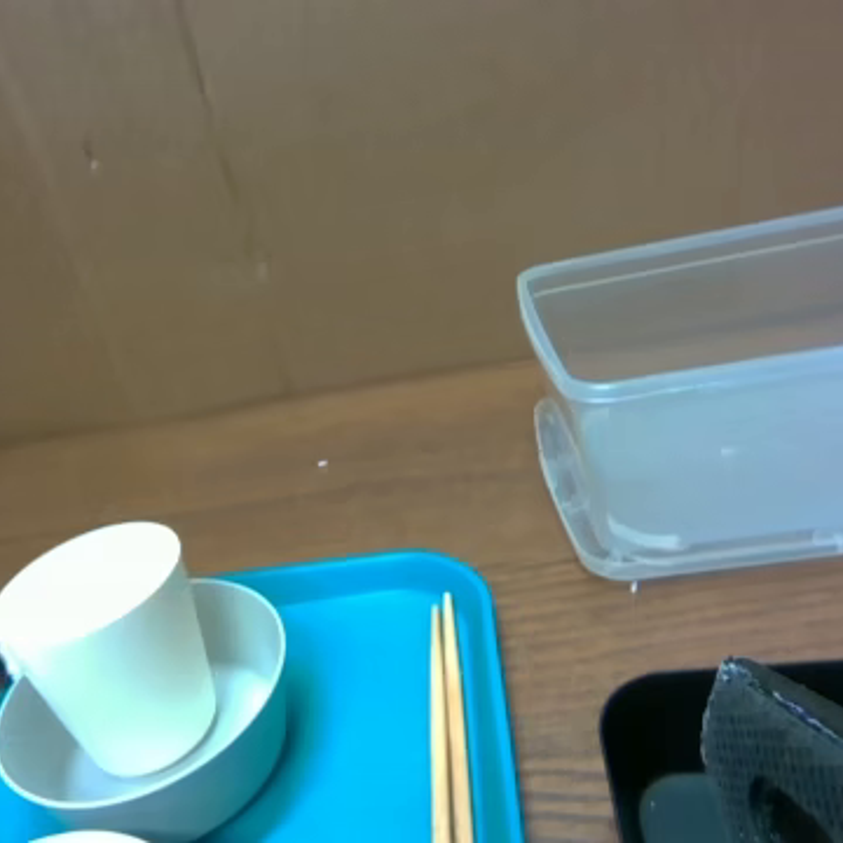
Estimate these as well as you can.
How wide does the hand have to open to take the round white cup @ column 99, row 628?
around 67 mm
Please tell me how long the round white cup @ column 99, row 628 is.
around 100 mm
